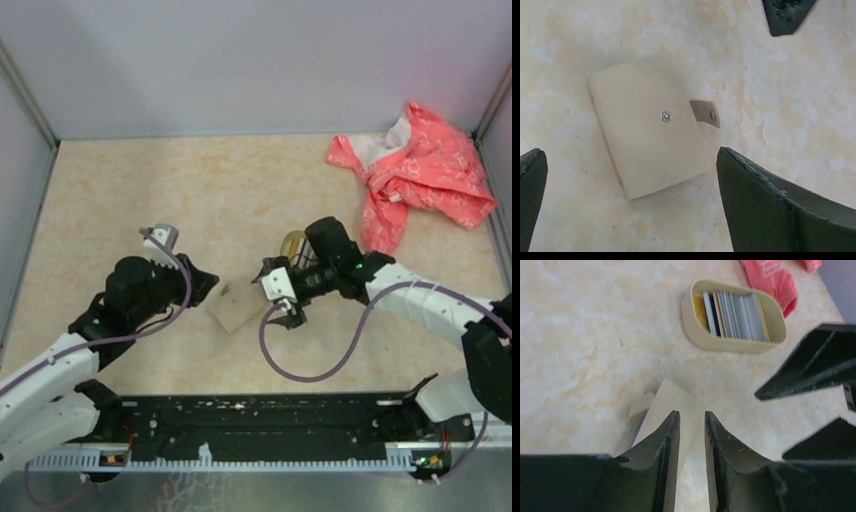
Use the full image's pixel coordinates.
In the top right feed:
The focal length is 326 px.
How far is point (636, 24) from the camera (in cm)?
30.2
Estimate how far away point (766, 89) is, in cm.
34.3
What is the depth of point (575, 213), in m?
0.248
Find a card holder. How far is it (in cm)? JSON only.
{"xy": [652, 126], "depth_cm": 27.8}
